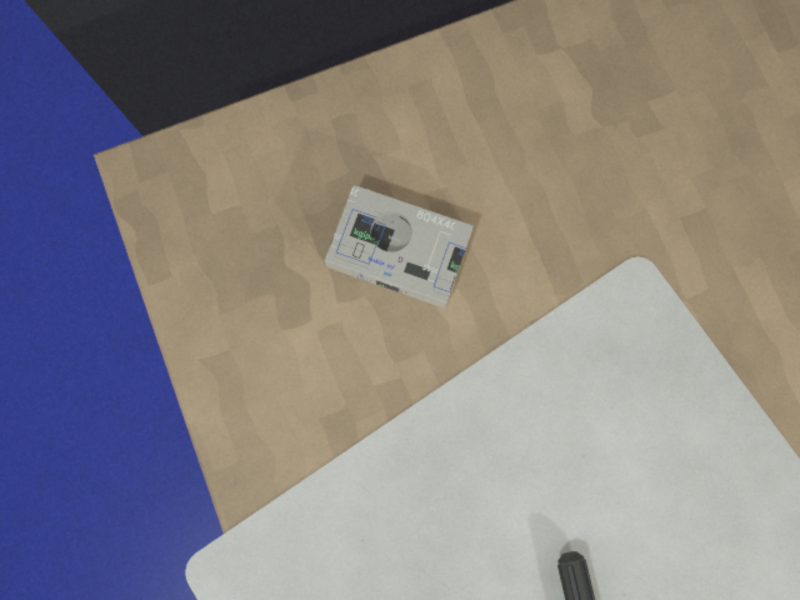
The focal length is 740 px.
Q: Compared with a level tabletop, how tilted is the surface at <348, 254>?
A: approximately 0 deg
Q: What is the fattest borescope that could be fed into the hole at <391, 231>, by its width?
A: approximately 2.5 cm
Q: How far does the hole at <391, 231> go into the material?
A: approximately 0.9 cm
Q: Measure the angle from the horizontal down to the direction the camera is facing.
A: approximately 80 deg
